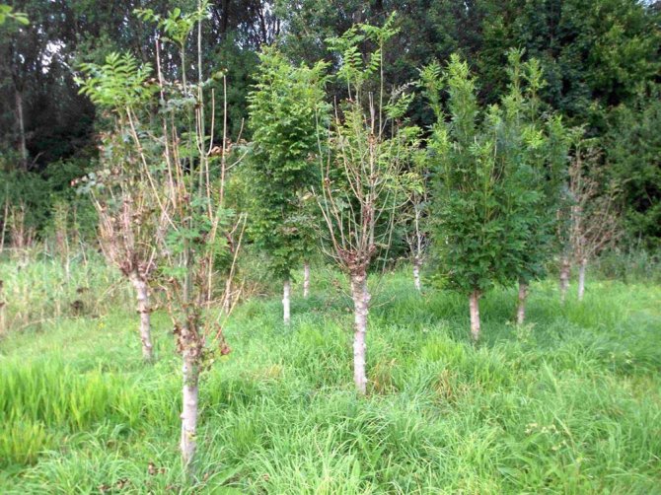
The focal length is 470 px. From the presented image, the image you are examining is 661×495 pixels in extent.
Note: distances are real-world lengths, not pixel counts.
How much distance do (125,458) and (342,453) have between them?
1.43 m

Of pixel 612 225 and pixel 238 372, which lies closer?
pixel 238 372

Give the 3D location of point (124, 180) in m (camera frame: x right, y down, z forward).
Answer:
(-1.97, -0.64, 4.45)

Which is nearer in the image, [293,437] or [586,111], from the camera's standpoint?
[293,437]

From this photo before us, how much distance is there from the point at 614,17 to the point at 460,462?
581 inches

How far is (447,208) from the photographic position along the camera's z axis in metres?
5.23

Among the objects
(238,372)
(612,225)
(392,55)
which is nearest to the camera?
(238,372)

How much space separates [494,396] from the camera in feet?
12.4

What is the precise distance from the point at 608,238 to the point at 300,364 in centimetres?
802

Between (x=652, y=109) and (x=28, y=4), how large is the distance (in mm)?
21144

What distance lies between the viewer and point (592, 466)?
3.03 m

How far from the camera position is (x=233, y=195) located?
8438 millimetres

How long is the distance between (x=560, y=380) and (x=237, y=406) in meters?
2.84

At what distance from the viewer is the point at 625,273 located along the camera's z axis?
33.6 ft

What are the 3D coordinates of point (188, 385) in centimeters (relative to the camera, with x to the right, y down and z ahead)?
(-87, 84, 284)

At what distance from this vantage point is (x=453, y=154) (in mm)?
5316

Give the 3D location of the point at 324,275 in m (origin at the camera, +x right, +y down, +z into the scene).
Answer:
(-0.12, 0.52, 8.66)

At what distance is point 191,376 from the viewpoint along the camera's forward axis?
9.24 ft

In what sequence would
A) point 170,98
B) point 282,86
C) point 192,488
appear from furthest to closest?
point 282,86, point 170,98, point 192,488

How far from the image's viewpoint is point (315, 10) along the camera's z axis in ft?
45.7

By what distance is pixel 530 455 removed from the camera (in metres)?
3.14

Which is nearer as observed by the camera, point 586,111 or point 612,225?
point 612,225

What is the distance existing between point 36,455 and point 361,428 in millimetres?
2167
